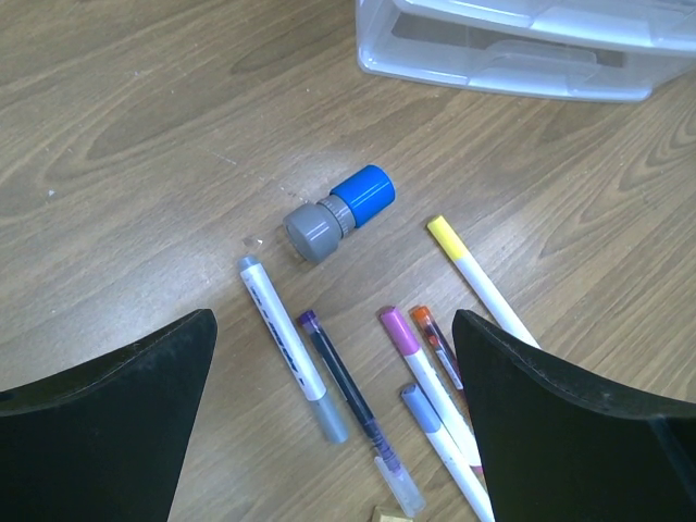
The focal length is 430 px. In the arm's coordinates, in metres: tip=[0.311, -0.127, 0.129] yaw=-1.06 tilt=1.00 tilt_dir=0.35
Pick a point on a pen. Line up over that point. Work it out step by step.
Pen: at (252, 272)
Where the gripper would land: (295, 316)
Offset right in the picture ≈ -0.026 m
Offset up in the picture ≈ 0.026 m
Picture right, in the arm's axes = (cos(yaw), sin(yaw)) = (cos(-1.06), sin(-1.06)) = (0.489, -0.872)
Picture up, in the arm's axes = (-sin(yaw), cos(yaw)) = (0.872, 0.489)
Move = offset right × picture right + offset up × picture up = -0.026 × (0.489, -0.872) + 0.026 × (0.872, 0.489) = (0.010, 0.035) m
Goal = tip + move = (0.311, -0.127) + (0.010, 0.035) = (0.321, -0.092) m
Length of the move = √(0.010² + 0.035²) = 0.036 m
Lined up to begin with (within 0.02 m)? 0.036 ≥ 0.02, so no
